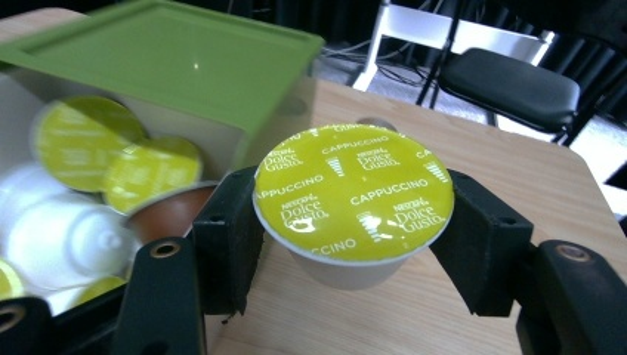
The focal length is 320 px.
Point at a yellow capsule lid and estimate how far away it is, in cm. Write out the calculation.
Pixel: (156, 167)
Endpoints: (104, 189), (198, 149)
Span in the image = sqrt((198 - 104)^2 + (189 - 149)^2) = 102 px
True span ≈ 5.4 cm
Distance = focal length * true span / span in the image = 320 * 5.4 / 102 = 16.9 cm
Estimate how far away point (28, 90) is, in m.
0.168
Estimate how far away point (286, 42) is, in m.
0.213
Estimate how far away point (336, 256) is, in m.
0.066
